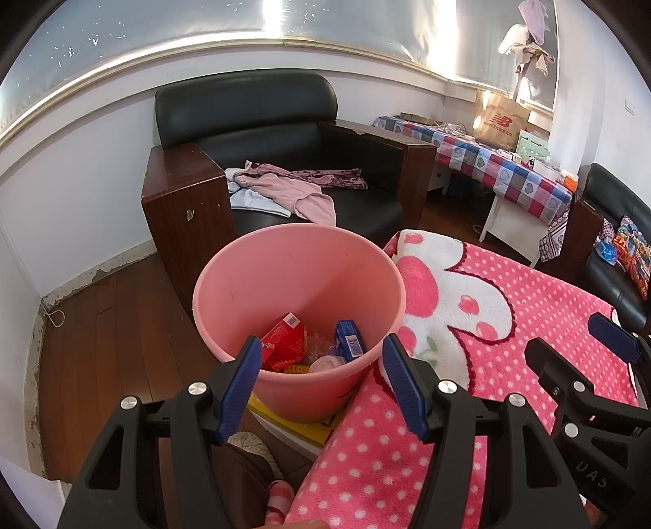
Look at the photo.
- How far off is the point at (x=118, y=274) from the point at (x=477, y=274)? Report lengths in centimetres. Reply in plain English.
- The real-world distance between the point at (x=477, y=274) and the point at (x=118, y=274) is approximately 147.5 centimetres.
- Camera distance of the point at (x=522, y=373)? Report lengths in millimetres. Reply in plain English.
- The distance from the camera to the point at (x=522, y=373) is 205 millimetres.
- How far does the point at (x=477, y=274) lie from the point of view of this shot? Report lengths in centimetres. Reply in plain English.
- In camera coordinates, the point at (x=477, y=274) has a depth of 31.8 centimetres.
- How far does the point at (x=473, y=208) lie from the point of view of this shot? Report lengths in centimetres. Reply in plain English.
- Along the camera's viewing axis, the point at (x=473, y=208) is 163.8 centimetres out.
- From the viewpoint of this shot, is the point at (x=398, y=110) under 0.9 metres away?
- no
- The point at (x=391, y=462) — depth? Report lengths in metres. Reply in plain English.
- The z-distance from the camera to the point at (x=391, y=462) is 0.151 metres.
